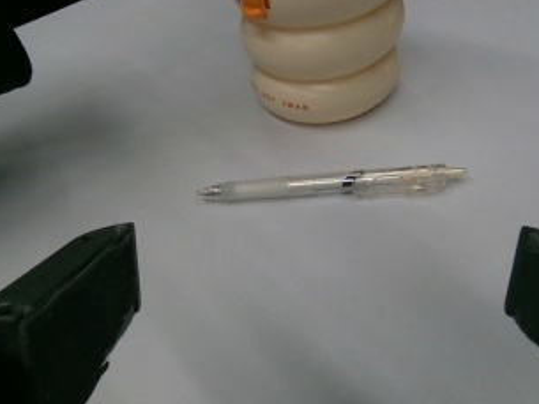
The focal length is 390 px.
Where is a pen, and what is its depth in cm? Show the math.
Position in the image: (333, 182)
Edges: (200, 196), (463, 177)
Size in pixels = sqrt((463 - 200)^2 + (196 - 177)^2) = 264 px
Actual size ≈ 14.6 cm
Depth = focal length * actual size / size in pixels = 390 * 14.6 / 264 = 21.6 cm
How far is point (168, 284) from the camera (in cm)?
19.3
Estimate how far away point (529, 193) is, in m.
0.19
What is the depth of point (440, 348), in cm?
15.1
